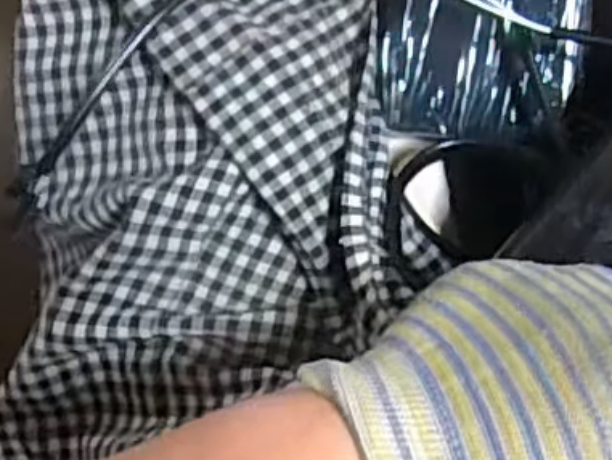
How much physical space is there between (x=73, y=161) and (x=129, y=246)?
6.4 cm

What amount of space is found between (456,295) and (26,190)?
166 millimetres

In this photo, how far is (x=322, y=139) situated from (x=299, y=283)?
5.9 cm

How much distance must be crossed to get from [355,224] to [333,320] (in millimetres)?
42

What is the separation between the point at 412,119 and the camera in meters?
0.39

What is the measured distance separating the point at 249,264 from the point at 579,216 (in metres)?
0.13

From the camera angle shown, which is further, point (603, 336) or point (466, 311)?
point (466, 311)

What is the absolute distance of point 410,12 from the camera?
1.261 feet

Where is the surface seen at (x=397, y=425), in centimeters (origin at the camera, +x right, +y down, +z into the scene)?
(2.4, 5.0, 25.0)

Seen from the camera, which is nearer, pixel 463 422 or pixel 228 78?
pixel 463 422

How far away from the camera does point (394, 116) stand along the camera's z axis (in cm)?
39.0

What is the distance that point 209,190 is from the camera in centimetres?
36.6

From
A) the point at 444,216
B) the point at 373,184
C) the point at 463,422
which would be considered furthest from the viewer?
the point at 444,216

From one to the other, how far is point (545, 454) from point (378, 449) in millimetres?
42

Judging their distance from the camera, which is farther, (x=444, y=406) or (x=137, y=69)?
(x=137, y=69)

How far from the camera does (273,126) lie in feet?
1.19

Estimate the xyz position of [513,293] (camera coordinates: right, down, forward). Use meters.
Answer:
(0.059, 0.018, 0.271)

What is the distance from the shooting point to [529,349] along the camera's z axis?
0.25 meters

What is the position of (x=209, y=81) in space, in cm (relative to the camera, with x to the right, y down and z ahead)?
(-3.6, -5.7, 36.7)

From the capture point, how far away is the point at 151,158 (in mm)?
390

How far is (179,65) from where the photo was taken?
1.207ft

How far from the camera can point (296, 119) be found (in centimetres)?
36.3

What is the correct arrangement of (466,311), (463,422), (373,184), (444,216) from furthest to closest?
(444,216)
(373,184)
(466,311)
(463,422)
